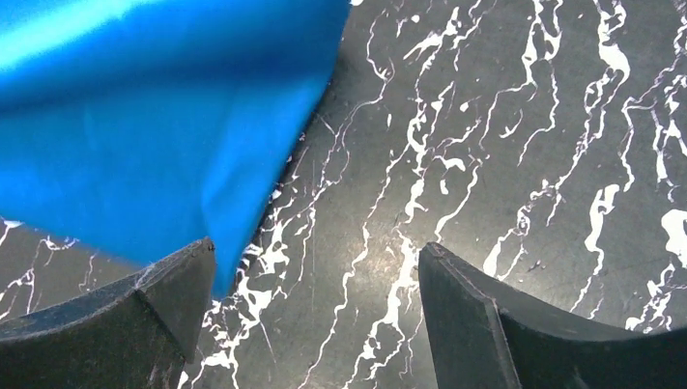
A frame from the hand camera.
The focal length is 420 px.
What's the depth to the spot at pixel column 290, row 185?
about 33.2 cm

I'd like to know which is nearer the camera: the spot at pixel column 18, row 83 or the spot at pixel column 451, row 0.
the spot at pixel column 18, row 83

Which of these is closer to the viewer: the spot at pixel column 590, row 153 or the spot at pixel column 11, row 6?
the spot at pixel column 11, row 6

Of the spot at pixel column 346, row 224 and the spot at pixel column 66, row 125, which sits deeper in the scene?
the spot at pixel column 346, row 224

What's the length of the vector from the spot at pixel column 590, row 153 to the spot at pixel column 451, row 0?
about 16.9 cm

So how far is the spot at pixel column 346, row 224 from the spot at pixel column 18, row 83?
about 21.3 cm

